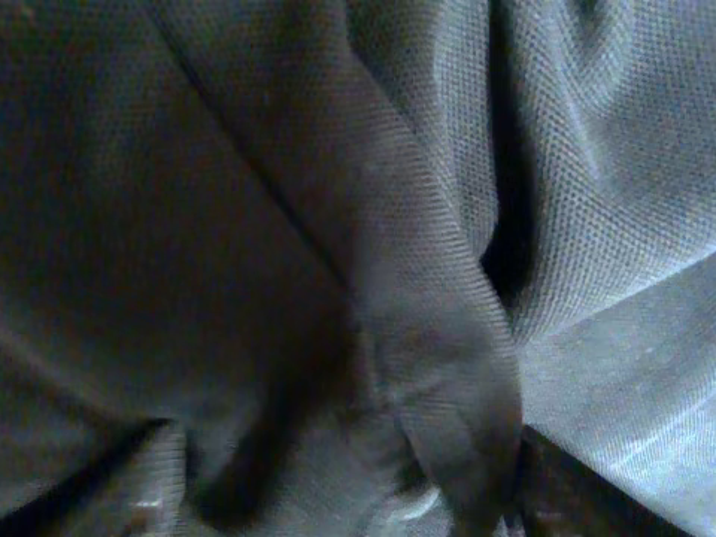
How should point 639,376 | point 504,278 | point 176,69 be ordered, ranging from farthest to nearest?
point 639,376 > point 504,278 > point 176,69

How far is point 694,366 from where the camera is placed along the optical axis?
0.356 feet

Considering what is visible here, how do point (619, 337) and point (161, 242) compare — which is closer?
point (161, 242)

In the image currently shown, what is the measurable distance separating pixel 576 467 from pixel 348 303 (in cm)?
4.3

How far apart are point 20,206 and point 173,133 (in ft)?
0.089

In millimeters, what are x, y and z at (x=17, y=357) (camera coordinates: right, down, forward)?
(-60, 16, 83)

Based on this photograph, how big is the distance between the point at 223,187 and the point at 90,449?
6.3 cm

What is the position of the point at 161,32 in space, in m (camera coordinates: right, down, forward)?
(-0.025, -0.030, 0.061)

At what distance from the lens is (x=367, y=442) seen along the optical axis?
8.9 cm

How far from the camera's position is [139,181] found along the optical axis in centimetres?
6.8

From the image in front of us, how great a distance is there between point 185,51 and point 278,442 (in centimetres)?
6.8

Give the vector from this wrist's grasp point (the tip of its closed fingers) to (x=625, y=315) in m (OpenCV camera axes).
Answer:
(0.058, -0.024, 0.005)

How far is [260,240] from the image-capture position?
0.075 metres

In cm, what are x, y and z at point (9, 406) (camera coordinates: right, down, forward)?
(-6.5, 2.6, 8.8)

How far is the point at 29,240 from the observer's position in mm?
73

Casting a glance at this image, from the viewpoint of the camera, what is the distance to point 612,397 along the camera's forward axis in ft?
0.358

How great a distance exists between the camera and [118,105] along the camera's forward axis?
0.206ft

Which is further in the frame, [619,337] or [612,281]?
[619,337]

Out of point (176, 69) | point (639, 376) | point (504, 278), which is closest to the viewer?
point (176, 69)

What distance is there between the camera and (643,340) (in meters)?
0.104

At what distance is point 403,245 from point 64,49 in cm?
5.3

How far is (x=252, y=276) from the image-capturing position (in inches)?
3.06

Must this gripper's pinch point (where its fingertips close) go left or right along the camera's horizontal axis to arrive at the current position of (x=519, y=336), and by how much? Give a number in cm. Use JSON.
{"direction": "right", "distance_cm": 3.1}

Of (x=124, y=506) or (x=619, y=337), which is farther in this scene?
(x=619, y=337)

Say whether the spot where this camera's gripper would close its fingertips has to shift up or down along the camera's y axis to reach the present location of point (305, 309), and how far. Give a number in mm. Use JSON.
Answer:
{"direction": "up", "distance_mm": 27}

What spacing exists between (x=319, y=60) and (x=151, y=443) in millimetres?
65

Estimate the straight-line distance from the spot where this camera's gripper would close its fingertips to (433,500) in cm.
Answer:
2.2
